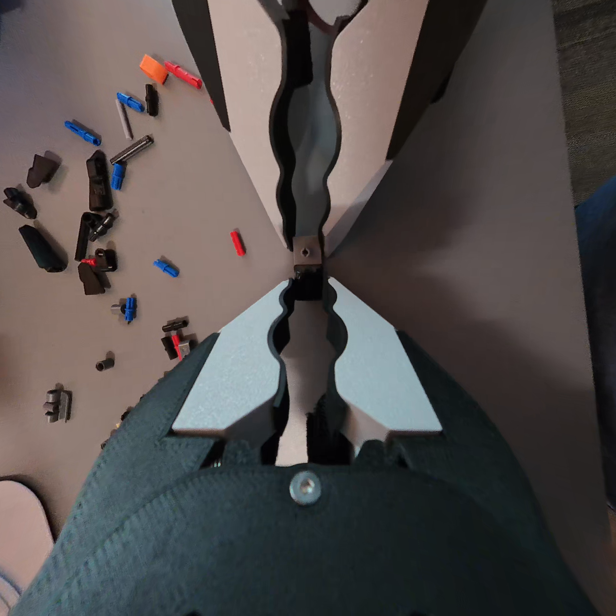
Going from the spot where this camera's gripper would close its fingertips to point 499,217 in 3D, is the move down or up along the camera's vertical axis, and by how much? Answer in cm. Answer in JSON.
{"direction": "up", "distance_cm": 3.5}

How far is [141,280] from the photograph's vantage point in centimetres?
17.7

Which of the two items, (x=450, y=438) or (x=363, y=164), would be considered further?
(x=363, y=164)

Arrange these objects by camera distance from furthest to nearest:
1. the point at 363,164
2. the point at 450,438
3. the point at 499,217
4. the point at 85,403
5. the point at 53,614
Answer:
the point at 85,403, the point at 499,217, the point at 363,164, the point at 450,438, the point at 53,614

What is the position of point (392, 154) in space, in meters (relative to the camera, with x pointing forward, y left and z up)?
(0.096, -0.032, 0.057)

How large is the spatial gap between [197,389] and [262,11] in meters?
0.12

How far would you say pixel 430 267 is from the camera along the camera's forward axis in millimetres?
150

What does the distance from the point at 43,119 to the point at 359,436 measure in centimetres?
27.3

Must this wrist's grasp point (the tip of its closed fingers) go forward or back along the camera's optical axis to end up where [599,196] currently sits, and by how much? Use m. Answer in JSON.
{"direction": "forward", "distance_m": 0.029}

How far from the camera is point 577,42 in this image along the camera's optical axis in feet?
2.94

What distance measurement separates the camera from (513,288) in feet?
0.48

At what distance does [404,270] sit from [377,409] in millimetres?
106

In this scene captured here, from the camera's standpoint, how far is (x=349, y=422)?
0.07 meters

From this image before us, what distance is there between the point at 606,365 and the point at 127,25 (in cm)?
34.5

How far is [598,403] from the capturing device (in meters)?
0.15

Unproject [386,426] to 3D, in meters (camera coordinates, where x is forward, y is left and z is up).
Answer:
(0.063, -0.019, -0.029)

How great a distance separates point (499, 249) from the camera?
144mm

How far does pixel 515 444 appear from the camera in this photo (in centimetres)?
15.3

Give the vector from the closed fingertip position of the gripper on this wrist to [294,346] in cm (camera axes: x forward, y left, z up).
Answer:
(1.5, 0.9, -4.0)

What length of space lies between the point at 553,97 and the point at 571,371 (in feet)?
0.48

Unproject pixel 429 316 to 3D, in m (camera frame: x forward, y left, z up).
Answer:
(0.153, -0.072, -0.005)

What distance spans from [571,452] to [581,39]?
4.873 ft

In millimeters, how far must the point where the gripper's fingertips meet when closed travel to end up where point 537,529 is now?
126

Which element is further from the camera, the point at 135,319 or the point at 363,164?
the point at 135,319

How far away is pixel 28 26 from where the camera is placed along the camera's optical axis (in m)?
0.17

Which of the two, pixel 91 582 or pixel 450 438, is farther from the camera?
pixel 450 438

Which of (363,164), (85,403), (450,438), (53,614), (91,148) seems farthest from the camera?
(85,403)
